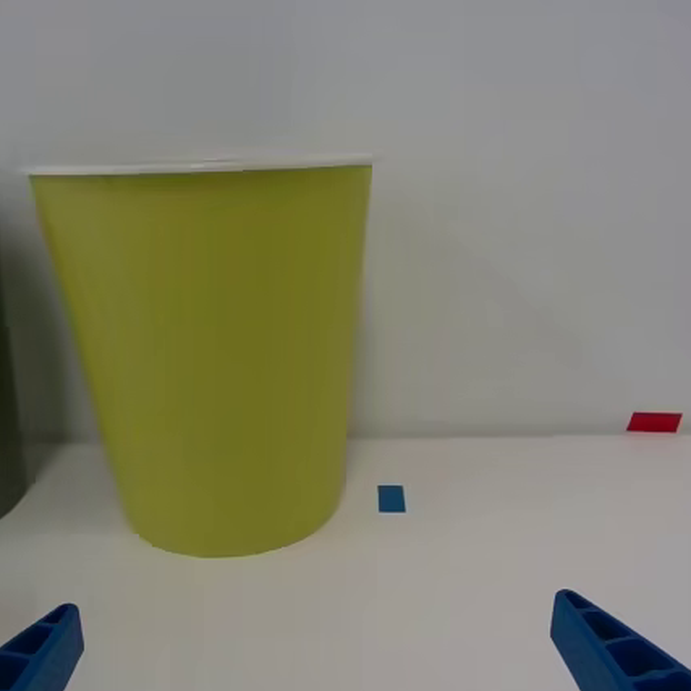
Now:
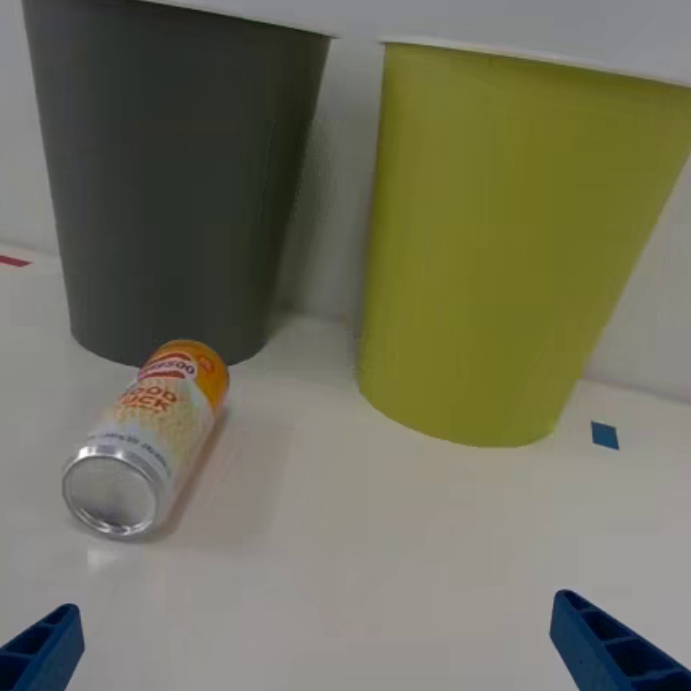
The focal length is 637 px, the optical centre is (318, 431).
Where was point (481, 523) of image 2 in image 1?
[252, 651]
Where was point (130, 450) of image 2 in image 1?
out of view
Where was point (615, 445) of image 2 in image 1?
[402, 508]
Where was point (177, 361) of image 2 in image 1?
out of view
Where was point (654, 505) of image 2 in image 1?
[439, 567]
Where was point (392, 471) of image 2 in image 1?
[155, 615]
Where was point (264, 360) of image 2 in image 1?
[22, 512]
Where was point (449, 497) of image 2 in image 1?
[217, 629]
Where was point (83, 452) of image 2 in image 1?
out of view
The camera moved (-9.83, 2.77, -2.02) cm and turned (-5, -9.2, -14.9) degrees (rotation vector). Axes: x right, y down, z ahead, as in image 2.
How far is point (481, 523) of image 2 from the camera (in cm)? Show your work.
Same point in image 1: (252, 651)
Lens distortion: small
Corrected for the turn = (252, 651) rotated by (5, 9.2, 14.9) degrees = (308, 579)
Disparity in x = 308 - 481 = -173 px
Pixels from centre = 308 - 318 = -10 px
Depth = (focal length * move right - pixels from centre * move ahead) / disparity = (637 * (-9.83) - (-10) * (-2.02)) / (-173) = (-6261.71 - 20.2) / (-173) = -6281.91 / (-173) = 36.3 cm
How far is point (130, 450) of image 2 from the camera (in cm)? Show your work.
Same point in image 1: out of view, so can't triangulate
Estimated depth ≈ 28.6 cm
